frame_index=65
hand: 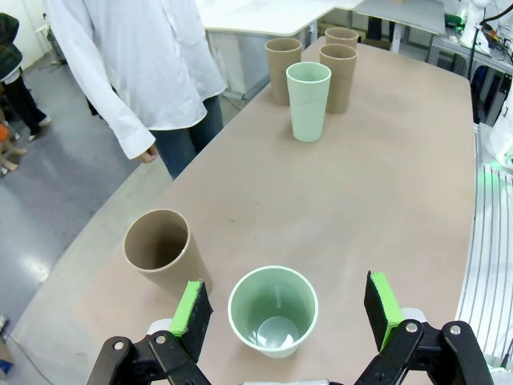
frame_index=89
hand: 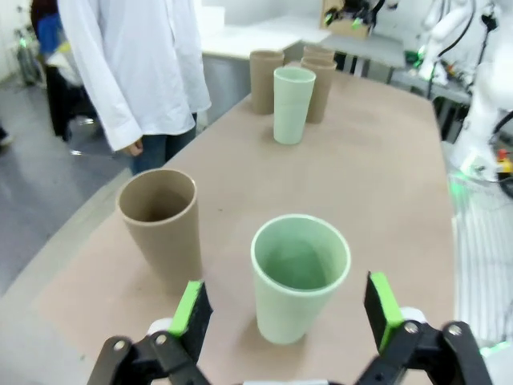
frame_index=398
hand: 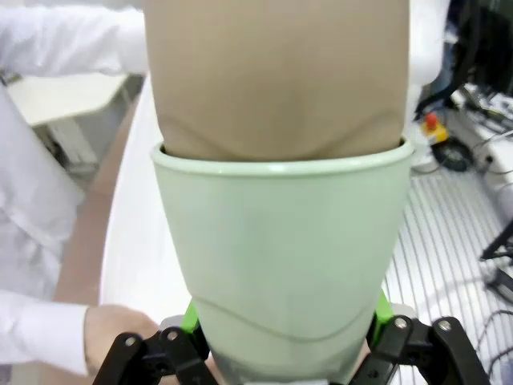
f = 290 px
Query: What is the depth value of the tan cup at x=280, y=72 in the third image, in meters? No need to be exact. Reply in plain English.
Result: The tan cup at x=280, y=72 in the third image sits about 0.05 metres away.
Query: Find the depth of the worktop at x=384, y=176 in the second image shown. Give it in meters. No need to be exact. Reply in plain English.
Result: That's 0.59 metres.
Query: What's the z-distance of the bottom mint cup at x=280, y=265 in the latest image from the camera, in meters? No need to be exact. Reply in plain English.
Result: Looks like 0.07 metres.
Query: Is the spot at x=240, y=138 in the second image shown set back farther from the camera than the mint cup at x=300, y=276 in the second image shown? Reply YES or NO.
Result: YES
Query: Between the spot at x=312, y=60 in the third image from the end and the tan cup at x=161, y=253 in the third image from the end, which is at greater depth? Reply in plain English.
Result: The spot at x=312, y=60 in the third image from the end is the more distant one.
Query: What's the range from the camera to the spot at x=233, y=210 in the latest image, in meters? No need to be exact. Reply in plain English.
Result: It's roughly 0.06 metres from the lens.
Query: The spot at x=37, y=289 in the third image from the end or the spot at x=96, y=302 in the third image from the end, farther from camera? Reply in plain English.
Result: The spot at x=37, y=289 in the third image from the end.
